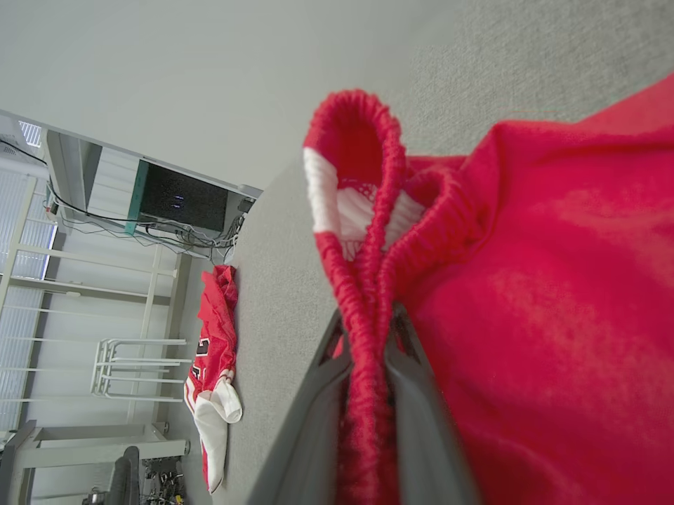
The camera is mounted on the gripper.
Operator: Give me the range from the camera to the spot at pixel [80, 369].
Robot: Roughly 248.6 cm.
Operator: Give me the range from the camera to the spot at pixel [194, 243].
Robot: Roughly 190.9 cm.
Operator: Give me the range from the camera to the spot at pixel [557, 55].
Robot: Roughly 15.7 cm.
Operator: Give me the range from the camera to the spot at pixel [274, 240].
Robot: Roughly 41.7 cm.
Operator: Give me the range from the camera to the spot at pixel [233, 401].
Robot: Roughly 37.4 cm.
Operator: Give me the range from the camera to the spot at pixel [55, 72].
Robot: Roughly 72.3 cm.
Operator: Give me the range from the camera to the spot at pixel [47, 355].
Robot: Roughly 242.8 cm.
